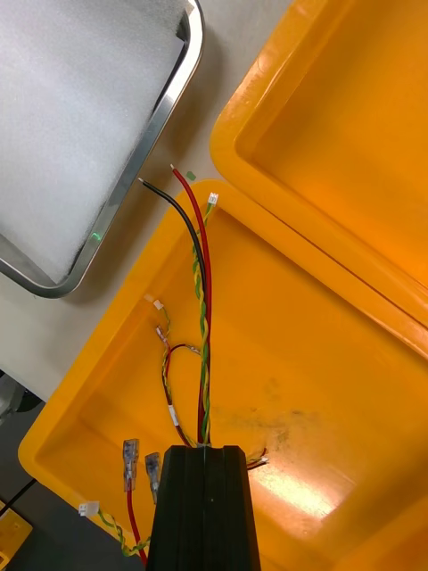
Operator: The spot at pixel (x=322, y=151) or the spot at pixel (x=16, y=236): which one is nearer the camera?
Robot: spot at pixel (x=322, y=151)
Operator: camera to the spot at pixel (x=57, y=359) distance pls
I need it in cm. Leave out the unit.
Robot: 35.6
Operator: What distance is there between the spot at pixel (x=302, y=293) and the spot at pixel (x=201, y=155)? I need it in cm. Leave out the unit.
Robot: 13.8
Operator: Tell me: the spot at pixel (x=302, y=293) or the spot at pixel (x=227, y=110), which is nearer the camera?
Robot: spot at pixel (x=227, y=110)
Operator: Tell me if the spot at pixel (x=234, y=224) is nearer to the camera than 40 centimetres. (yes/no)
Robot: Yes
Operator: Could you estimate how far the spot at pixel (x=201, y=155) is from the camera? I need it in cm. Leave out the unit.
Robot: 27.9
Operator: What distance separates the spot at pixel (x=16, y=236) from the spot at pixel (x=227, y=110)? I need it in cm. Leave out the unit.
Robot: 22.6
